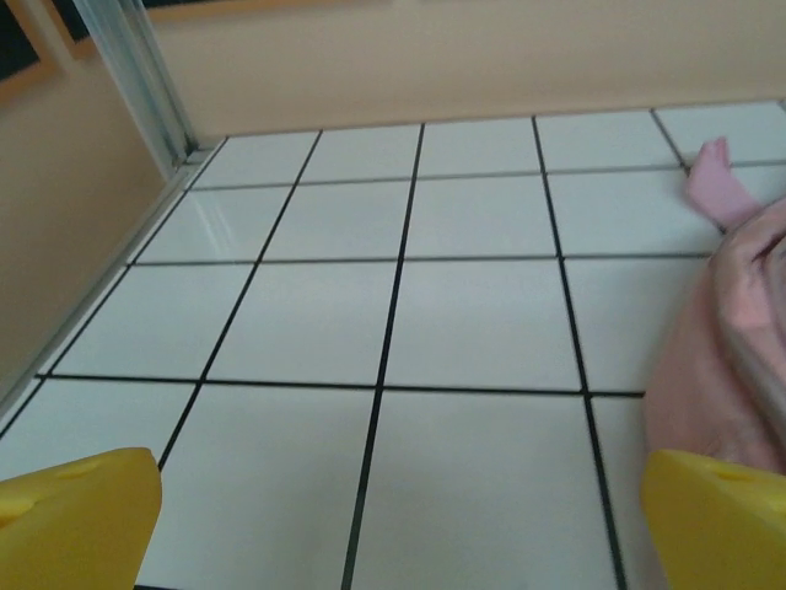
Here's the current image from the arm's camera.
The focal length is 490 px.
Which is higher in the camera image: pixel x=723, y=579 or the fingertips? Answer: the fingertips
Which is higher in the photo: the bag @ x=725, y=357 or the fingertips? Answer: the bag @ x=725, y=357
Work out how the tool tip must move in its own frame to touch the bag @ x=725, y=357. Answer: 12.0 cm to the right, 2.5 cm down, 7.9 cm forward
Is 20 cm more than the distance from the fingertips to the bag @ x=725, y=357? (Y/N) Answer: Y
